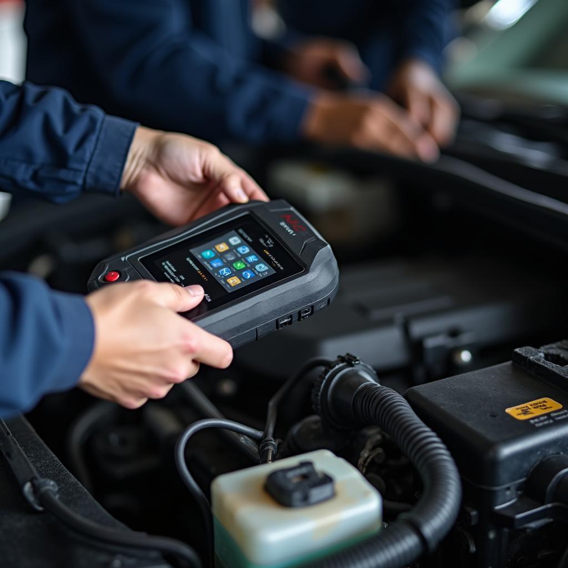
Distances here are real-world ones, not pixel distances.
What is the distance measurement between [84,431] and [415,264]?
1.95 ft

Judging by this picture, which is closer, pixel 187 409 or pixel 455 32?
pixel 187 409

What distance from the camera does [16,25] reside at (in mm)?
5219

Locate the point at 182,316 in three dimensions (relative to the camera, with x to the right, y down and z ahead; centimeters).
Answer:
(-10, 3, 63)

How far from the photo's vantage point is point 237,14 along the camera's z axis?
165cm

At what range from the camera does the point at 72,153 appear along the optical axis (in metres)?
0.84

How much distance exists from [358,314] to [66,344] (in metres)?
0.50

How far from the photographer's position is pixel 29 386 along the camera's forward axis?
1.57 feet

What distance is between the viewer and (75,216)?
4.40 ft

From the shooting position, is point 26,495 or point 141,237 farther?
point 141,237

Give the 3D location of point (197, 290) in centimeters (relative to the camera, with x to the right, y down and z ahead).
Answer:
(-9, 1, 66)

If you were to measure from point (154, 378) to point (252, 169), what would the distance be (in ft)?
3.30

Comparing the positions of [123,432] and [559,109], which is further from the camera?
[559,109]

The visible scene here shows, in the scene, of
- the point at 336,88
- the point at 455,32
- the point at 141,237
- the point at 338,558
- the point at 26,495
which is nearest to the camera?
the point at 338,558

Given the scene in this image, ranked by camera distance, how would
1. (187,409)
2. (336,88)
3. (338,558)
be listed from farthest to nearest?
(336,88) > (187,409) > (338,558)

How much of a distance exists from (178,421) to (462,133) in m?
0.93

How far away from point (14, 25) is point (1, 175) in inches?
202

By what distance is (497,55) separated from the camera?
183cm

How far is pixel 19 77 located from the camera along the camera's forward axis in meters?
4.24

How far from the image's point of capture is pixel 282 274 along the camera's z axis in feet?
2.28

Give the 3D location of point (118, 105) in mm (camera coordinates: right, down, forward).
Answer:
(-368, -398, 1453)

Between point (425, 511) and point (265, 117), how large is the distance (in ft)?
3.41

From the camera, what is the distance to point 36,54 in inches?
55.6
